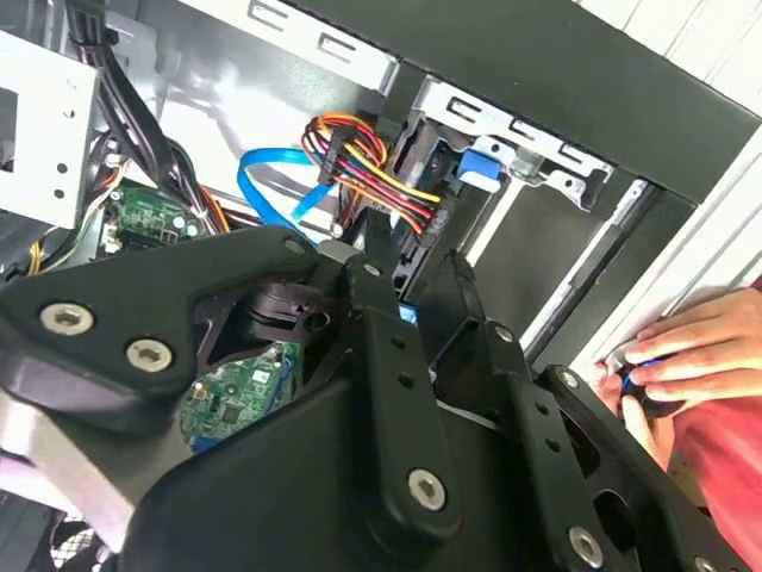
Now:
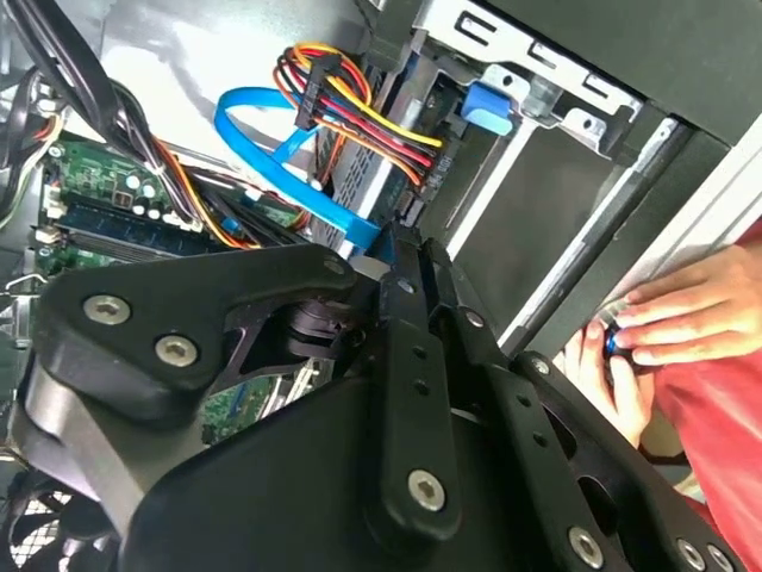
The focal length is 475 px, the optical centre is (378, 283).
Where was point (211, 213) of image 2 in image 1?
hidden
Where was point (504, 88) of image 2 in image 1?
[493, 154]
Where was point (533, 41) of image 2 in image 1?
[514, 119]
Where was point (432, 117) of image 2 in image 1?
[434, 176]
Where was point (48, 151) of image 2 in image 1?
[109, 195]
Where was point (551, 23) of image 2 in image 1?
[527, 105]
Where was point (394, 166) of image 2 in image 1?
[401, 217]
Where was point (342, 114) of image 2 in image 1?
[356, 175]
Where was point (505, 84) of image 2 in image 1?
[493, 150]
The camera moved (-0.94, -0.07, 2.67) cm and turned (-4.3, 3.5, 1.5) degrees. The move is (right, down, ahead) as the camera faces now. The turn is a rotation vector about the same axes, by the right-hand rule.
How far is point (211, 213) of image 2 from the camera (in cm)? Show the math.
Same point in image 1: hidden, so can't triangulate
Depth ≈ 25.9 cm
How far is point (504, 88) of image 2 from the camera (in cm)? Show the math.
Same point in image 1: (493, 154)
Lens distortion: small
Without the rotation = (493, 154) rotated by (4.3, -3.5, -1.5) degrees = (461, 114)
Parallax in x = 461 − 504 = -43 px
Pixels from centre = 461 − 378 = 83 px
Depth = (focal length × move right − pixels from centre × move ahead) / parallax = (475 × (-0.94) − 83 × 2.67) / (-43) = (-446.5 − 221.61) / (-43) = -668.11 / (-43) = 15.5 cm
